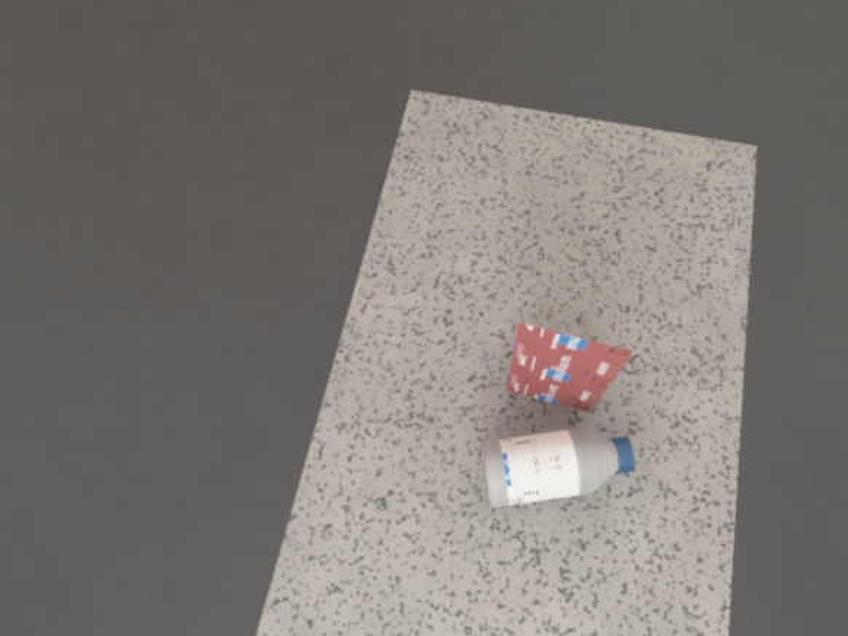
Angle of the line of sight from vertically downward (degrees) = 21°
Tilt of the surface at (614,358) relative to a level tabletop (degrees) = 90°
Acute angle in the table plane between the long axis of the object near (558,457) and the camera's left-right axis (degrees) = 6°
